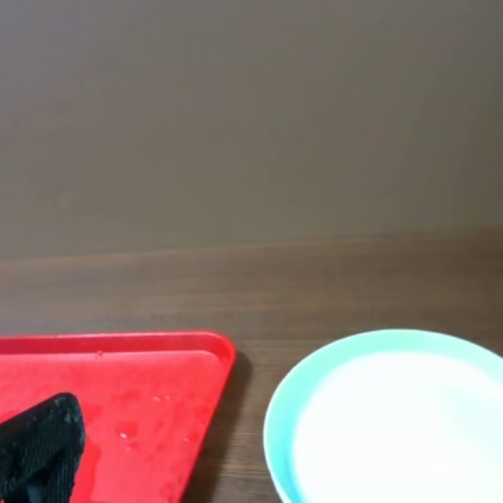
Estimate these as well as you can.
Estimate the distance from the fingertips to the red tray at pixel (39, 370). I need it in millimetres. 425 millimetres
